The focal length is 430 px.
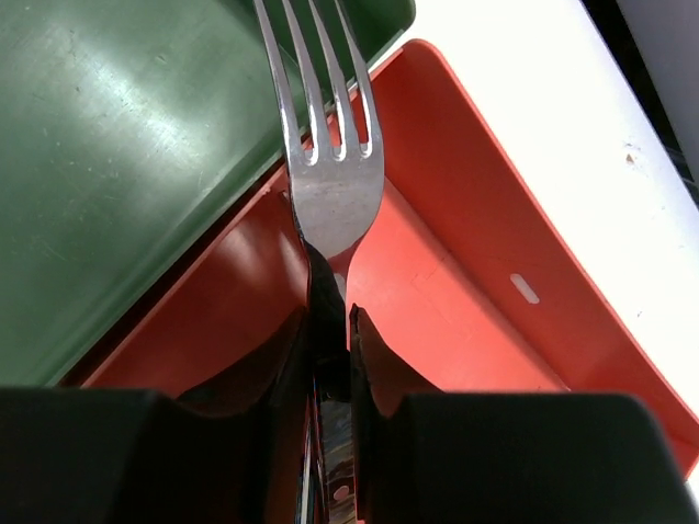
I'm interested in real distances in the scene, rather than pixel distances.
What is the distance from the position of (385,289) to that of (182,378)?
3.23 inches

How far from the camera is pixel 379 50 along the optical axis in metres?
0.10

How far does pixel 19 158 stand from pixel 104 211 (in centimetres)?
2.6

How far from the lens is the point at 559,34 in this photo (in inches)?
7.57

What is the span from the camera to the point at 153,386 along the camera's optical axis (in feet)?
0.47

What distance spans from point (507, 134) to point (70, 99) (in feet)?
0.54

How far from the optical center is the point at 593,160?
20.7 cm

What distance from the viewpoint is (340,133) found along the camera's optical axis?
10.6 cm

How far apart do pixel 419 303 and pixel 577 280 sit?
0.218ft

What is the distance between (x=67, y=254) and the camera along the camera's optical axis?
13.1cm

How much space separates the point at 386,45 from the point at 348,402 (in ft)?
0.30

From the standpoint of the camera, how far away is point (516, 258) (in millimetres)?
143

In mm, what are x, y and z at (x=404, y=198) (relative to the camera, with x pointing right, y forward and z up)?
(22, 171, 25)

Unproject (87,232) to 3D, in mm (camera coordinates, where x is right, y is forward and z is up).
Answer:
(-82, 133, 9)

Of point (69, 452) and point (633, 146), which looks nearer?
point (69, 452)

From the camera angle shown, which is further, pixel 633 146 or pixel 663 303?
pixel 663 303

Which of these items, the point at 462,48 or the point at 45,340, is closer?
the point at 45,340

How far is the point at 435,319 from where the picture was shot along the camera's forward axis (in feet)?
0.60

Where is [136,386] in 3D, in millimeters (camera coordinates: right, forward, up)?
(-71, 142, -42)

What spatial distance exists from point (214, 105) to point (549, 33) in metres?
0.15

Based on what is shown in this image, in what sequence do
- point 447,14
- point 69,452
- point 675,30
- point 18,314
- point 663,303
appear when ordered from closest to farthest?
point 69,452
point 18,314
point 447,14
point 675,30
point 663,303

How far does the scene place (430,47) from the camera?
0.316 ft

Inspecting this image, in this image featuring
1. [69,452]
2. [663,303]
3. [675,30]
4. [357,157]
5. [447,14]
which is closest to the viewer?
[69,452]
